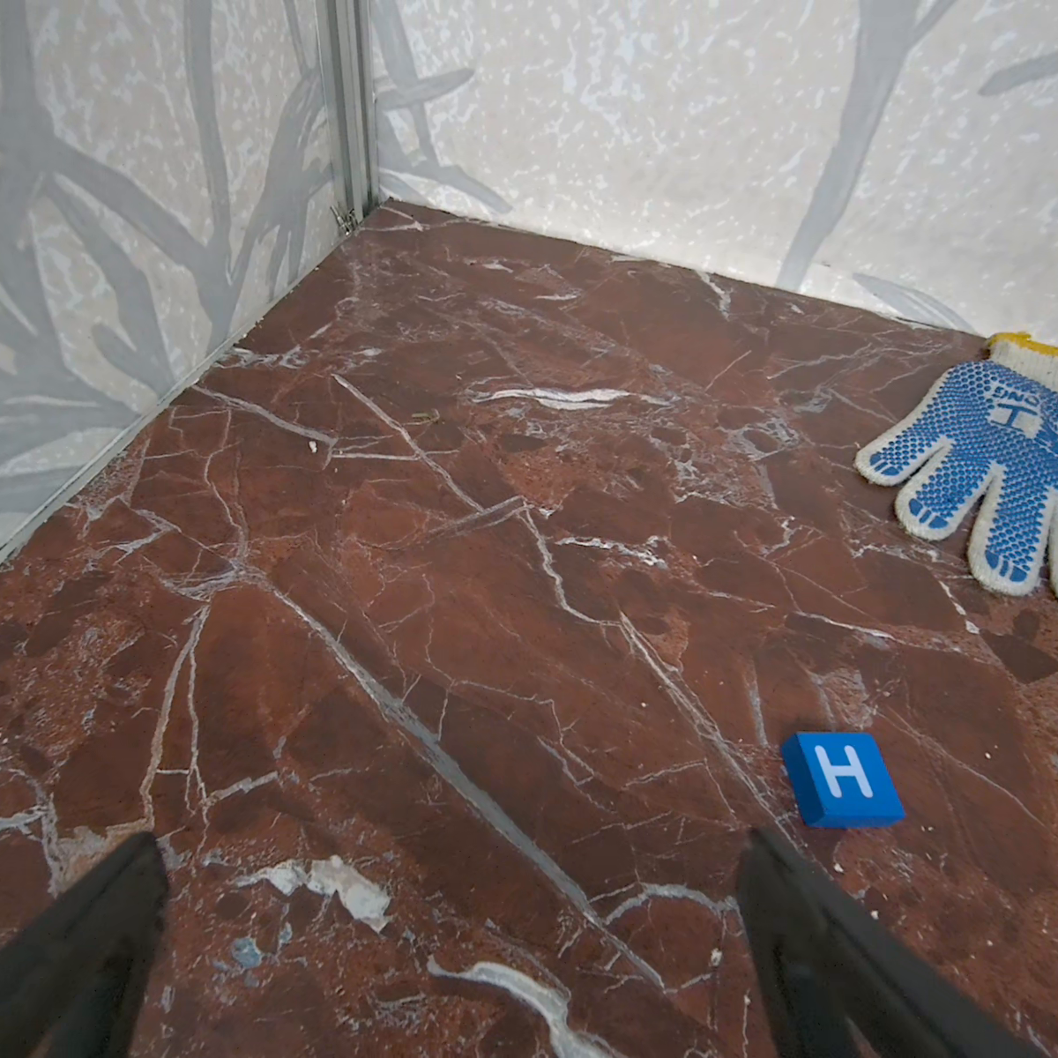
Prompt: Before I do anything, I need to know how wide the blue cube near (839,777) is. (Unit: centimetres) Round it. Write numbers in words.
Response: three centimetres

Prompt: How far does the camera sit from the glove near (1022,435), in centimetres? Round it. Write numbers in words.
Response: thirty-five centimetres

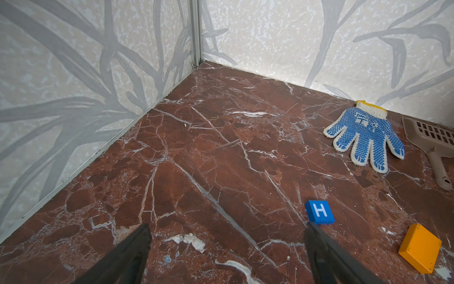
Prompt: How far does the camera sit from the blue cube near (317,208), in centimetres? Round it. Write numbers in words.
Response: twenty-four centimetres

